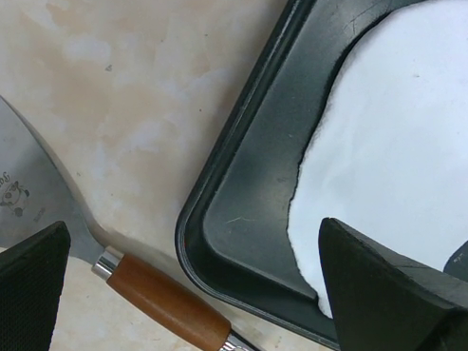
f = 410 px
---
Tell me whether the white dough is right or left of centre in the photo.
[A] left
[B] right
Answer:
B
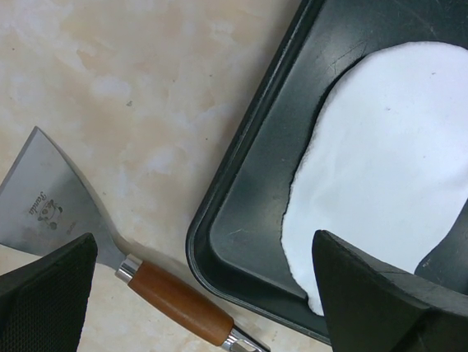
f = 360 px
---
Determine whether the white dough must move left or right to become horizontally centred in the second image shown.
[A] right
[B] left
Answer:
B
